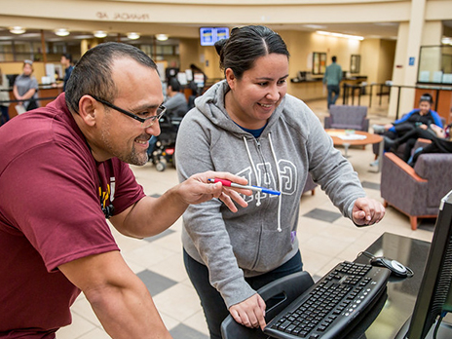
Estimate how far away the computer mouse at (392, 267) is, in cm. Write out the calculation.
Edge pixels: (373, 257), (411, 276)
Physical size ≈ 14.9 cm
Size in the image = √((411 − 373)² + (276 − 257)²) = 42 px
Focal length ≈ 430 px
Distance = focal length × physical size ÷ size in the image = 430 × 14.9 ÷ 42 = 152.5 cm
